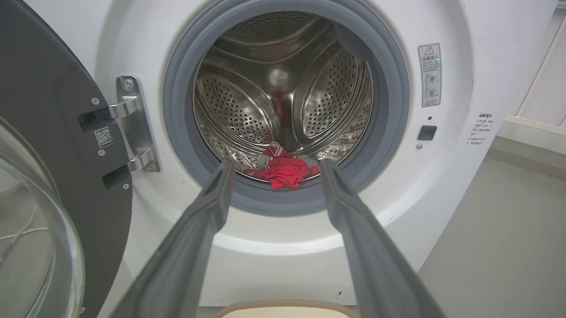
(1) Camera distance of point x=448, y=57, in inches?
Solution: I'd say 10.5 in.
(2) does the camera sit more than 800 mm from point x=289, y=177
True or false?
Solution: False.
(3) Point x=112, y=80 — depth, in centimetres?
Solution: Maybe 26.8 cm.
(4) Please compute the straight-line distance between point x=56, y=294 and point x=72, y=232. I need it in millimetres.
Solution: Close to 101 mm.
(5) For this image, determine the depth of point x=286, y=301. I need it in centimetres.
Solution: About 41.8 cm from the camera.
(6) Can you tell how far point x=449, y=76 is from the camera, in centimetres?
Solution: It's roughly 27.8 cm from the lens.
